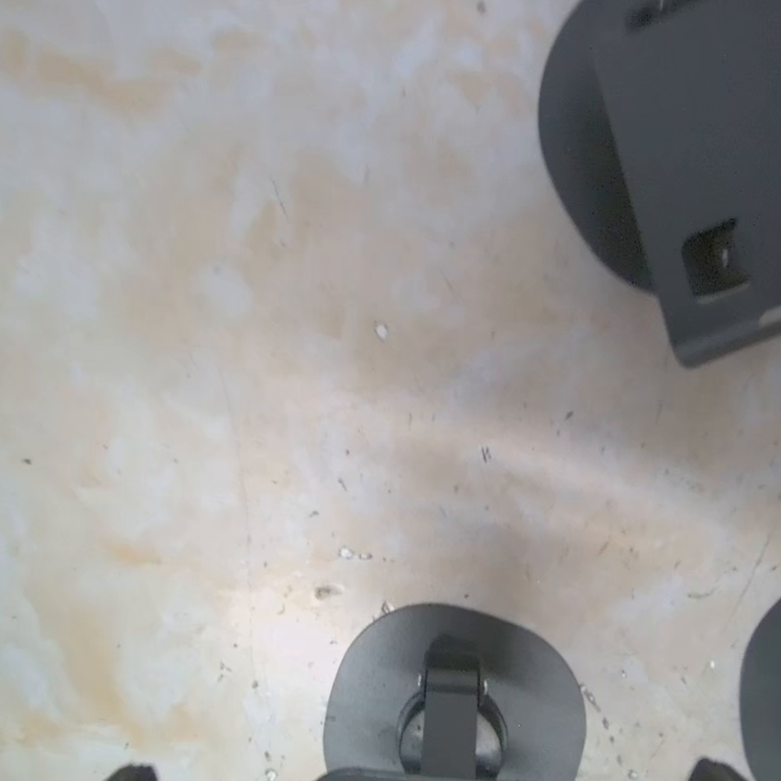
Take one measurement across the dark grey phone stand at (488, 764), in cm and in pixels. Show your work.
Real size ≈ 8.2 cm
Opposite edges: (328, 764), (577, 764)
Size in the image = 577 − 328 = 249 px
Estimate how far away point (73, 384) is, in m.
0.172
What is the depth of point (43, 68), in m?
0.157
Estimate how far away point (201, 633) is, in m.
0.183
